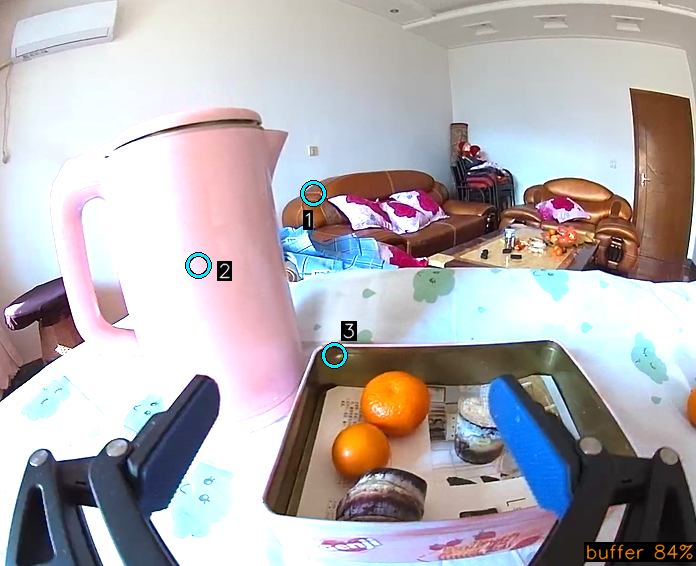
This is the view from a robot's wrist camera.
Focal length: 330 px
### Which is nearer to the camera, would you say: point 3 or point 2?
Point 2

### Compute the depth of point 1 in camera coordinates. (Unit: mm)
2672 millimeters

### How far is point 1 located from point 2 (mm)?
2598 millimeters

